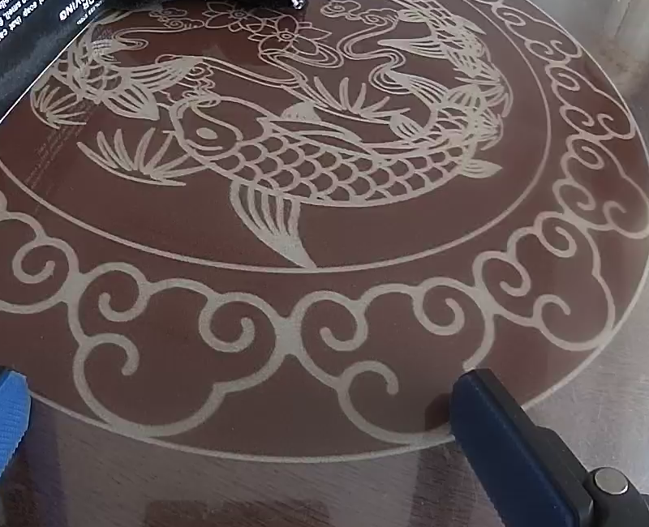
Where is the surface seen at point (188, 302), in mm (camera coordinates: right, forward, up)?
(-35, 125, -10)

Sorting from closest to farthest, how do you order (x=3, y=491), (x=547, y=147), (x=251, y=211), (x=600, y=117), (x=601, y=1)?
1. (x=3, y=491)
2. (x=251, y=211)
3. (x=547, y=147)
4. (x=600, y=117)
5. (x=601, y=1)

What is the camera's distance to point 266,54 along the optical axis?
0.186 m

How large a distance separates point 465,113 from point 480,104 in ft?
0.038

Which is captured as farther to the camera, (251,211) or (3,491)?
(251,211)

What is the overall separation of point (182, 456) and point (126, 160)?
0.094 metres

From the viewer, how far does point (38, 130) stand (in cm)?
14.9

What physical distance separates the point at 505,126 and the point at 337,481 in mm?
143

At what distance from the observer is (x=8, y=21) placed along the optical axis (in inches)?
5.21

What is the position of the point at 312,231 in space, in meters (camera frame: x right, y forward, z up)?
(-0.003, 0.142, 0.009)

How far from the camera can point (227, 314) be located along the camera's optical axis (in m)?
0.125

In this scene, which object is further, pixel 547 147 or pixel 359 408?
pixel 547 147

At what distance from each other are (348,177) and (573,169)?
9.3cm

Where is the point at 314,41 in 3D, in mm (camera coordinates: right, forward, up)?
(-2, 195, 92)

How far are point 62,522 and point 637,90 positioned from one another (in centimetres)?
30.5

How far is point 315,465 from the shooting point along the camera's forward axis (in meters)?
0.108

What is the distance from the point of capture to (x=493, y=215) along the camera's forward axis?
156mm

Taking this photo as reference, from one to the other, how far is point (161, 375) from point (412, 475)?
0.213ft

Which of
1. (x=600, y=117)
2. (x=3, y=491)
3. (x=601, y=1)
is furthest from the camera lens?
(x=601, y=1)

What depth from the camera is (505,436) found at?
91mm

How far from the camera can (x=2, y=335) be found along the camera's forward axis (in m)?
0.110

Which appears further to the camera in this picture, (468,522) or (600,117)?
(600,117)

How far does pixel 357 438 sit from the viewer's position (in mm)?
113
